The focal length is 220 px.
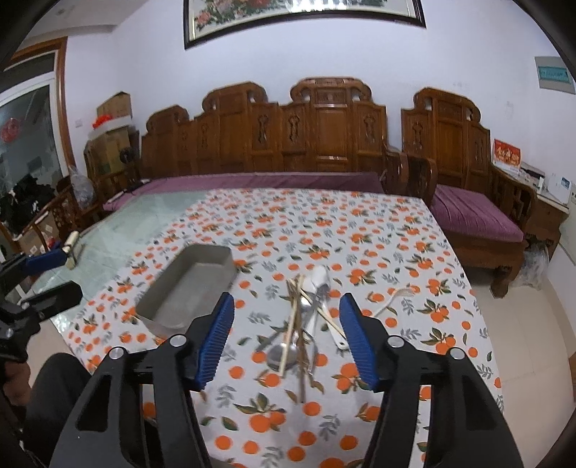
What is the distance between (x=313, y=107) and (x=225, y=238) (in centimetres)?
113.1

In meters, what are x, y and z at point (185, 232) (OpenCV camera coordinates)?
(-0.297, -0.030, 0.604)

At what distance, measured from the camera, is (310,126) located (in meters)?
1.27

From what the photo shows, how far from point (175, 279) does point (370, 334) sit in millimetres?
427

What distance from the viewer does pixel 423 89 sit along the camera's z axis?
3.079ft

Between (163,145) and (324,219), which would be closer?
(324,219)

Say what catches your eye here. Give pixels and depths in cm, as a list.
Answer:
- white fork [392,298]: 35.4 cm
- carved wooden sofa [324,143]: 128.4 cm
- grey metal tray [187,288]: 41.0 cm

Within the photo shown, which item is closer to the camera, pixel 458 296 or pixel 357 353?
pixel 357 353

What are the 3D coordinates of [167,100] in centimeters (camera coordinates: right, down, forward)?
(-104.5, -124.9, 144.7)

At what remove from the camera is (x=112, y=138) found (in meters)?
1.40

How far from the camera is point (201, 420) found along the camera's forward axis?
0.20 metres

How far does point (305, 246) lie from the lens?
1.663 feet

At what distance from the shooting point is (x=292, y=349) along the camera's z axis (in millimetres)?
294

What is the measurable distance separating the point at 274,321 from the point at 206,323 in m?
0.27

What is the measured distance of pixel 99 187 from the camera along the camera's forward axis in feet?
4.47

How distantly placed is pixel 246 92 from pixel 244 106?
0.11 m

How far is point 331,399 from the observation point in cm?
22.5

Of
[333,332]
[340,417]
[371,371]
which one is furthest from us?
[333,332]
